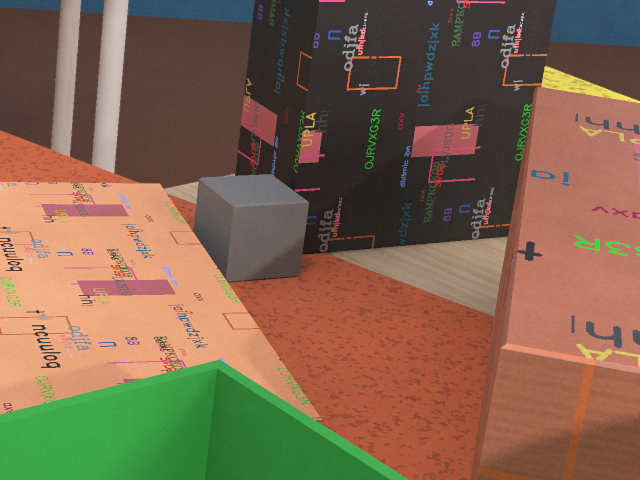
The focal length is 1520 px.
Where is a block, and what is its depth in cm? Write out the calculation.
Pixel: (251, 226)
Endpoints: (193, 231), (305, 225)
Apparent size = √((305 − 193)² + (231 − 225)²) = 112 px
True size ≈ 3.5 cm
Distance = focal length × true size / apparent size = 1520 × 3.5 / 112 = 47.5 cm
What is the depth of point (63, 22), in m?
2.168
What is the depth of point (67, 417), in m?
0.273
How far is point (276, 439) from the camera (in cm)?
28.4
